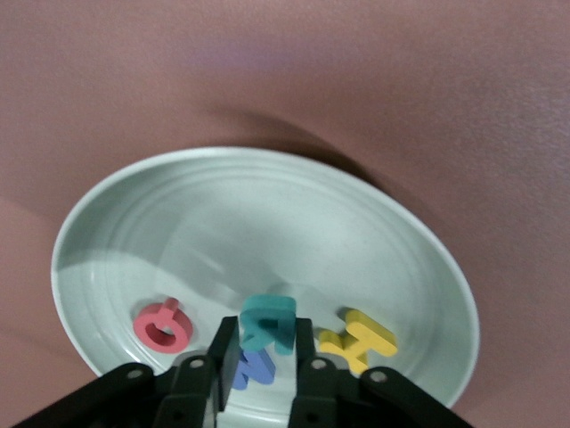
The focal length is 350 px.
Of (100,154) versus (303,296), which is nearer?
(100,154)

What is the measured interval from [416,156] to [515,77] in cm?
4.0

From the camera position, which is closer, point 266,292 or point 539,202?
point 539,202

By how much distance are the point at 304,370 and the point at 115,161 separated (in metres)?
0.12

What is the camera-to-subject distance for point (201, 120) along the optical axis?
141 mm

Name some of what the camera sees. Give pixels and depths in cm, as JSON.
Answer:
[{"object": "blue letter", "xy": [250, 367], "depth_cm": 19.8}, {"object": "yellow letter", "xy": [356, 339], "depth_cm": 17.7}, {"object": "teal letter", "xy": [268, 322], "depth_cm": 15.1}, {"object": "red letter", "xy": [162, 325], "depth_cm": 19.0}]

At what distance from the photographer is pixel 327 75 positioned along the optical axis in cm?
12.5

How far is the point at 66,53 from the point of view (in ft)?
0.44

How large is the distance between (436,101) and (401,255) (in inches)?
2.61

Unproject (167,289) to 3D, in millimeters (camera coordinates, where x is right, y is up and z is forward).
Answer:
(-65, -39, 187)

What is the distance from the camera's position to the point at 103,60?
13.4cm

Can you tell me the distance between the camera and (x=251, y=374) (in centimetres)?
20.2

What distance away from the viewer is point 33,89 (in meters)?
0.14

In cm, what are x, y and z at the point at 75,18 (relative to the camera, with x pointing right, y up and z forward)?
(-7.9, 7.4, 12.7)

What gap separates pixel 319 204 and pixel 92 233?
10.5cm

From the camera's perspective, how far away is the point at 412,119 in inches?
5.04

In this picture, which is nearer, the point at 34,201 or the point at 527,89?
the point at 527,89

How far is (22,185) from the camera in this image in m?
0.17
